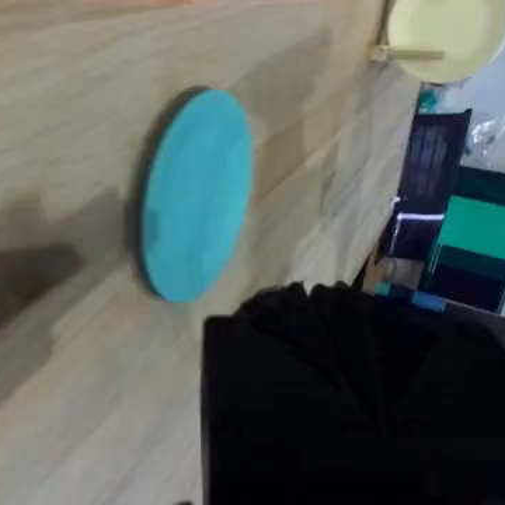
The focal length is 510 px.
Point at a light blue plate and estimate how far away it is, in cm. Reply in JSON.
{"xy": [199, 176], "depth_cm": 27.2}
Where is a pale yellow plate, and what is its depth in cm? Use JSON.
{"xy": [458, 27], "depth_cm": 52.1}
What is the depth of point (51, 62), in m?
0.171
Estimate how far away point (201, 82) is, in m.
0.259
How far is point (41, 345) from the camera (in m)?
0.201
